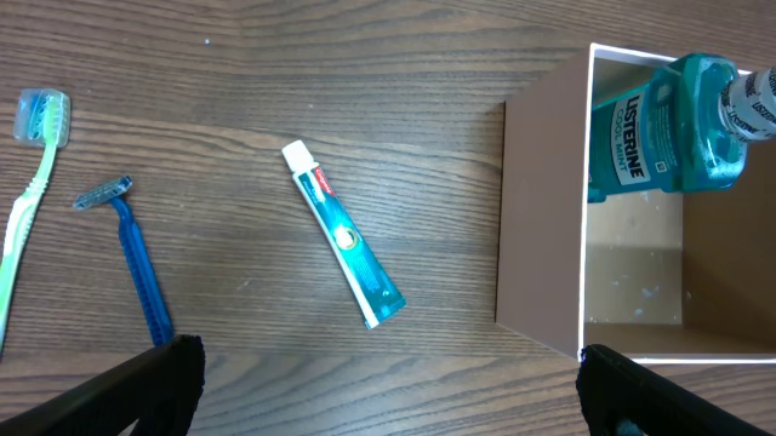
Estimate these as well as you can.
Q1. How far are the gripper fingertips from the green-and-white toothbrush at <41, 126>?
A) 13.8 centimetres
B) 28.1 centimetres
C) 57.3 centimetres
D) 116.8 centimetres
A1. B) 28.1 centimetres

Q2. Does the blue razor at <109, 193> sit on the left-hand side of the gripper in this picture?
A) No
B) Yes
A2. B) Yes

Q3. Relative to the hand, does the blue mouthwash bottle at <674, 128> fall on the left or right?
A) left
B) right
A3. B) right

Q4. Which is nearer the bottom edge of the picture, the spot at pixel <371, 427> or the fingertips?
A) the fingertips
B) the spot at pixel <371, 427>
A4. B) the spot at pixel <371, 427>

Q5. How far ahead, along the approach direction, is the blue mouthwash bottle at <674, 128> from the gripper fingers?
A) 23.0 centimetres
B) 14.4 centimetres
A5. B) 14.4 centimetres

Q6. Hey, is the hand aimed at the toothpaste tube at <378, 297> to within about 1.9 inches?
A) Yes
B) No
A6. B) No

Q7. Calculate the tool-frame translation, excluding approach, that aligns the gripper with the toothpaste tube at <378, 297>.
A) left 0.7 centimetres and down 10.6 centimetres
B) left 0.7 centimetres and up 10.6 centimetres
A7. A) left 0.7 centimetres and down 10.6 centimetres

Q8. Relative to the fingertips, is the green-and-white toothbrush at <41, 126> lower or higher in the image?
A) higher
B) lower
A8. A) higher

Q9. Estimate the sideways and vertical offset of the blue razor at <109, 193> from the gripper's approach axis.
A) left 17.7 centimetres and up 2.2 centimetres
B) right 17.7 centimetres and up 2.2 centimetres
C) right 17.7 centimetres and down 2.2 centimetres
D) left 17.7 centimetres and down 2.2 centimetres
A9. D) left 17.7 centimetres and down 2.2 centimetres

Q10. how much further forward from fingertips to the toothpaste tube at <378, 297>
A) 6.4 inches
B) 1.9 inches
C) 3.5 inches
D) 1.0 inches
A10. A) 6.4 inches

